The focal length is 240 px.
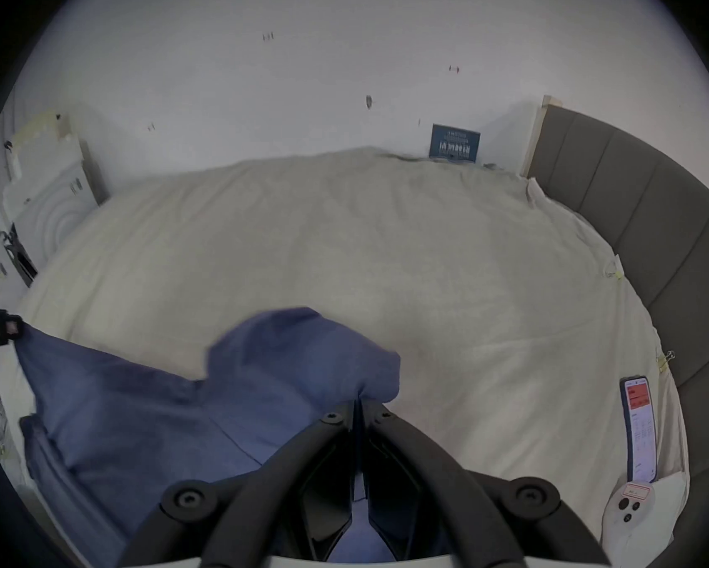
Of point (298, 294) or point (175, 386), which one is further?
point (298, 294)

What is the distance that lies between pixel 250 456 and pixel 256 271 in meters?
0.230

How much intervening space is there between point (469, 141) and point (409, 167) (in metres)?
0.334

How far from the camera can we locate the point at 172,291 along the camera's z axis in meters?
0.289

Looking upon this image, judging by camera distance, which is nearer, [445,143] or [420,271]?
[420,271]

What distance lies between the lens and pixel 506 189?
1.659 feet

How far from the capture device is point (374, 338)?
0.234 m

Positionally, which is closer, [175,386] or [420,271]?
[175,386]

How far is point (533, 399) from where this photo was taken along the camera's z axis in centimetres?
17.1

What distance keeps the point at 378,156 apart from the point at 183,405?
75.7 cm

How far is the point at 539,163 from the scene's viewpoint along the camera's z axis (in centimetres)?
54.3

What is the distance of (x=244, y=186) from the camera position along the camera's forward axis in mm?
538

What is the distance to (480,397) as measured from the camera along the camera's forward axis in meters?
0.183

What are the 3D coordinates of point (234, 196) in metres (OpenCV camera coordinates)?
(-0.286, -0.211, 0.498)

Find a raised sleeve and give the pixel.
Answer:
(309,351)

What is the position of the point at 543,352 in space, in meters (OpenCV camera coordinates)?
(0.212, 0.074, 0.202)

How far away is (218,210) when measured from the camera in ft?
1.476

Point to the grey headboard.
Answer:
[654,221]

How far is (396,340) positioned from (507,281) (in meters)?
0.181
